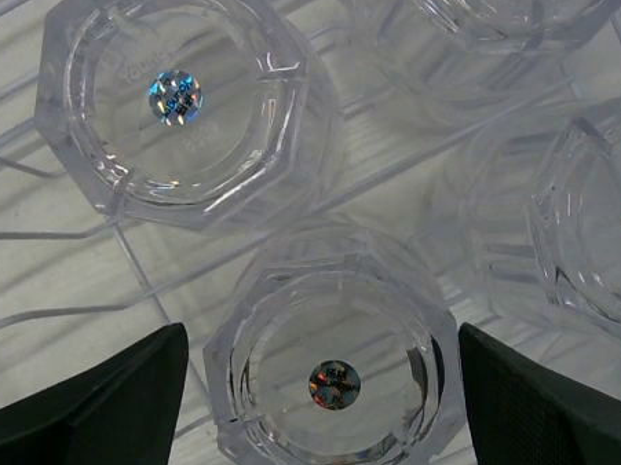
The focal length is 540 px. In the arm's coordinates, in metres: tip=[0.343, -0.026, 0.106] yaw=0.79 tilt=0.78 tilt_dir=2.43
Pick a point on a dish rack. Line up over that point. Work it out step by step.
Dish rack: pixel (6, 289)
Where the gripper would land: (317, 322)
Gap right in the picture ~ -0.152 m
Gap up in the picture ~ -0.007 m, after correcting for the viewing angle (in raw pixels, the point is above the landing spot)
Picture right, in the arm's axes = (cos(yaw), sin(yaw)) = (cos(0.79), sin(0.79)) = (0.704, 0.710)
Picture up, in the arm's axes = (-sin(yaw), cos(yaw)) = (-0.710, 0.704)
Move = gap right * picture right + gap up * picture up = -0.152 * (0.704, 0.710) + (-0.007) * (-0.710, 0.704) = (-0.102, -0.113) m
Target = tip + move = (0.343, -0.026) + (-0.102, -0.113) = (0.241, -0.139) m
Length of the move = sqrt((-0.102)**2 + (-0.113)**2) = 0.152 m
Lined up already (within 0.02 m)? 0.152 >= 0.02, so no
